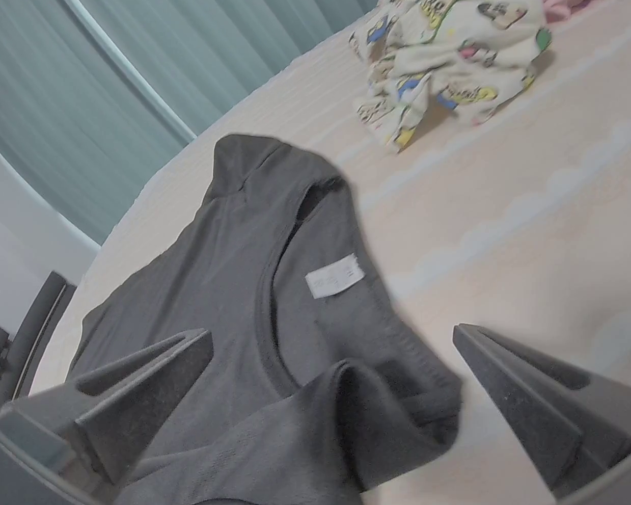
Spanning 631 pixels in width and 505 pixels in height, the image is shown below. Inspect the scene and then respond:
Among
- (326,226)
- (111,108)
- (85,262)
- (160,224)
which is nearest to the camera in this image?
(326,226)

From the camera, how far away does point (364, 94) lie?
30.4 cm

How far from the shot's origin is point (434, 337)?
0.12 metres

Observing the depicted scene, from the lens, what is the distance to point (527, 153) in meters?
0.13

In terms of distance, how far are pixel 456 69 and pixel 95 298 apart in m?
0.81

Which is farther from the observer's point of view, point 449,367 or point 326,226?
point 326,226

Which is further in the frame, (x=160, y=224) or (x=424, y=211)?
(x=160, y=224)

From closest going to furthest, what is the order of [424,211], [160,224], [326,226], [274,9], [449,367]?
[449,367] → [424,211] → [326,226] → [160,224] → [274,9]

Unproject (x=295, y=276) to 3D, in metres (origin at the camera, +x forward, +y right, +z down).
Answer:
(0.188, -0.014, 0.017)

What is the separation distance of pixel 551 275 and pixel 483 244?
3.7 cm

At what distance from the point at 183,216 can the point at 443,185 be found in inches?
17.46

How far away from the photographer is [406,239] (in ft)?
0.50

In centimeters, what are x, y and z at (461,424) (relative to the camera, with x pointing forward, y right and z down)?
(8.9, 5.6, 7.0)

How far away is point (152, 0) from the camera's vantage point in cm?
86.8

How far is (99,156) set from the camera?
1507mm

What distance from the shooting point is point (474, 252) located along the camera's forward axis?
123mm

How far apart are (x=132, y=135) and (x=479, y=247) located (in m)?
2.00

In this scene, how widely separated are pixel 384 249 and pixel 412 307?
42 mm

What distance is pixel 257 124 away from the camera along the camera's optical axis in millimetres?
546

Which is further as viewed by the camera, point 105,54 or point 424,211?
point 105,54

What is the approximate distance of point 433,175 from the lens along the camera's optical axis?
0.541 feet

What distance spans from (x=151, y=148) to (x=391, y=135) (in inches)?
73.56

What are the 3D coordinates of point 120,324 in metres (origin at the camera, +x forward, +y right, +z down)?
(0.327, -0.272, 0.112)
